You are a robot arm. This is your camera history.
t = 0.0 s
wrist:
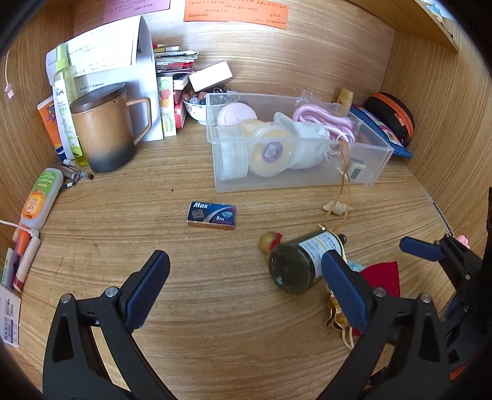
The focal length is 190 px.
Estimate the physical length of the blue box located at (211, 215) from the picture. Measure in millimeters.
Roughly 48 mm.
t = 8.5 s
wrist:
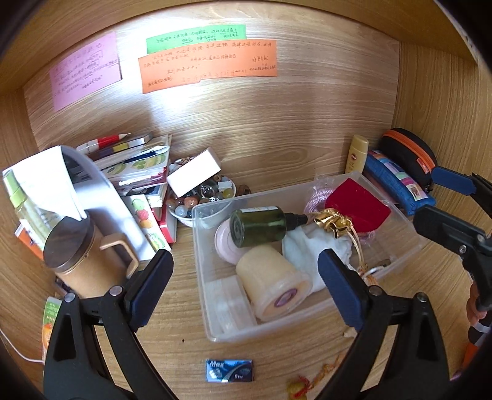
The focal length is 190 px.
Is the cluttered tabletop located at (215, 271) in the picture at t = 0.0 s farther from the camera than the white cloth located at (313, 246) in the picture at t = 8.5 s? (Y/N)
N.
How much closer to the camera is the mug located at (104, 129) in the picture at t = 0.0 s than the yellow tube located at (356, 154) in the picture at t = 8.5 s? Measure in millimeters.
149 mm.
